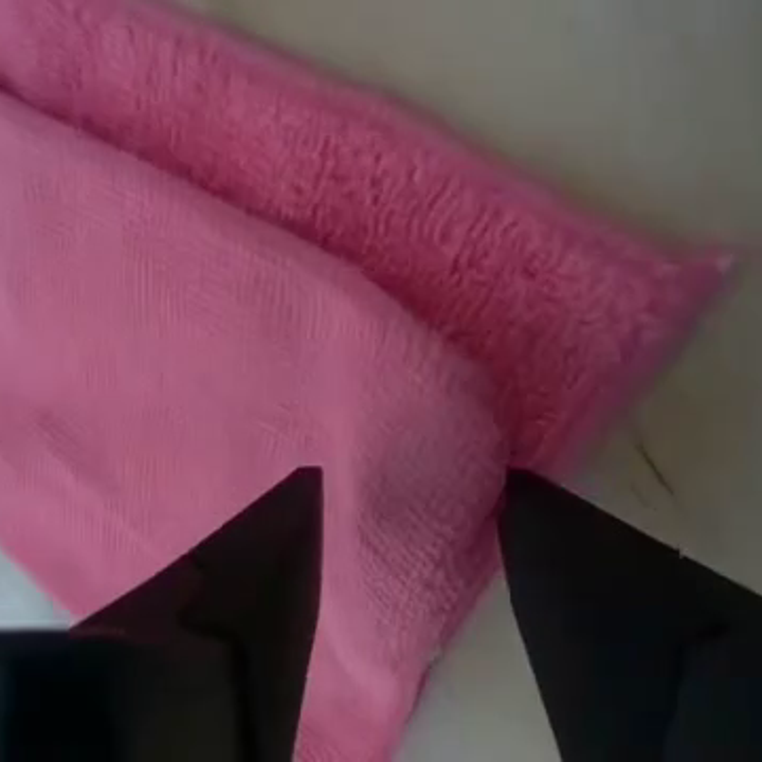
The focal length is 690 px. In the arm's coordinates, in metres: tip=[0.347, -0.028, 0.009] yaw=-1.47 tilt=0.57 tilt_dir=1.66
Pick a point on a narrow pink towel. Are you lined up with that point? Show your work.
Narrow pink towel: at (553, 295)
Where the gripper would land: (452, 482)
Gap right in the picture ≈ 0.013 m
Gap up in the picture ≈ 0.033 m
Picture right, in the arm's axes = (cos(yaw), sin(yaw)) = (cos(-1.47), sin(-1.47)) = (0.101, -0.995)
Picture up, in the arm's axes = (-sin(yaw), cos(yaw)) = (0.995, 0.101)
Move = gap right · picture right + gap up · picture up = 0.013 · (0.101, -0.995) + 0.033 · (0.995, 0.101) = (0.034, -0.010) m
Target = tip + move = (0.347, -0.028) + (0.034, -0.010) = (0.381, -0.038) m
Length of the move = √(0.034² + (-0.010)²) = 0.035 m
Lined up (within 0.02 m)? 0.035 ≥ 0.02, so no
